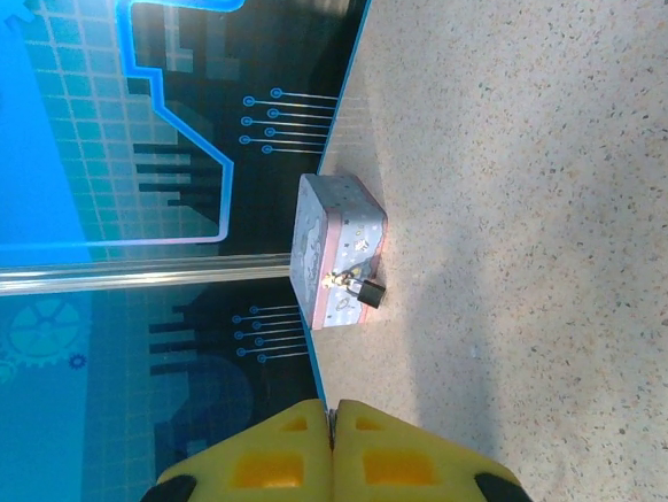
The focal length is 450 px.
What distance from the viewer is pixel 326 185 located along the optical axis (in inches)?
22.43

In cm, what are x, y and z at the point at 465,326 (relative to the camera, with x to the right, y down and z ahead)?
(11.5, 6.6, 39.4)

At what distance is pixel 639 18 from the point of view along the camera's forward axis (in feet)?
0.778

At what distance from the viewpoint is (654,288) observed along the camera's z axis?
0.234 meters

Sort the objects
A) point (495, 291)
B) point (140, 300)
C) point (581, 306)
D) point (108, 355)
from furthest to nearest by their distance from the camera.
point (140, 300)
point (108, 355)
point (495, 291)
point (581, 306)

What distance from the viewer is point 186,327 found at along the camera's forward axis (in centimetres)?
89.4

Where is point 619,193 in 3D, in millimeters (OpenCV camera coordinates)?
(159, -32, 251)

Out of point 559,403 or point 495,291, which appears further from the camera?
point 495,291

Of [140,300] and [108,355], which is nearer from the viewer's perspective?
[108,355]

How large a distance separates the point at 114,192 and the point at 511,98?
2.183 ft

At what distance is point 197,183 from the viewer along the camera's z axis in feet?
2.583

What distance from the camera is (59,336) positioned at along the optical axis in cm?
82.7

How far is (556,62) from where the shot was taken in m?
0.289

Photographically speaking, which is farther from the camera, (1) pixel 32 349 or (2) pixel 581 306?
(1) pixel 32 349

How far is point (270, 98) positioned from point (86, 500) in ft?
2.261

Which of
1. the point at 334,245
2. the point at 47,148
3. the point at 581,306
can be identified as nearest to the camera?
the point at 581,306

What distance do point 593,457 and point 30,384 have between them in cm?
85.6

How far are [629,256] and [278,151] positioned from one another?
1.985 feet

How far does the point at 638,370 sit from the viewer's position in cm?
24.4

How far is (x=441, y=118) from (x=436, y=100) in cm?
1.9

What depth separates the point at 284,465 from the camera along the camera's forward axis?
0.234 feet

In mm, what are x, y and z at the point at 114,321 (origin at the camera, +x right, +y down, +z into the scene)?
(-431, 137, 868)

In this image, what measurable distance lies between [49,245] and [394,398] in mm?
699
